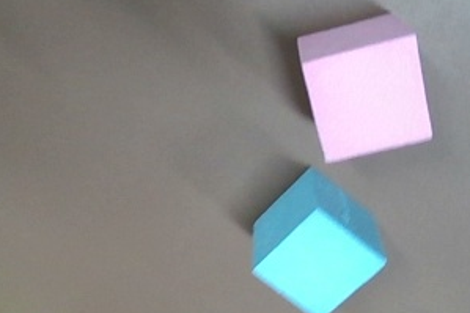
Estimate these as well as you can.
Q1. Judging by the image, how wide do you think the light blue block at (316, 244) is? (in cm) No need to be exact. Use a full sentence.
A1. Measured across, the light blue block at (316, 244) comes to 8 centimeters.

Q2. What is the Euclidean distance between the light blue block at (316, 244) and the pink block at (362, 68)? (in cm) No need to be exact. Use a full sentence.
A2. The Euclidean distance from the light blue block at (316, 244) to the pink block at (362, 68) measures 11 centimeters.

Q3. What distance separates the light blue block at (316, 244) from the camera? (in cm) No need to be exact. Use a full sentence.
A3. The camera sees the light blue block at (316, 244) at a depth of 37 centimeters.

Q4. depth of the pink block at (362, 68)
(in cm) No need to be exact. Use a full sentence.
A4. The distance from the camera to the pink block at (362, 68) is 32 centimeters.

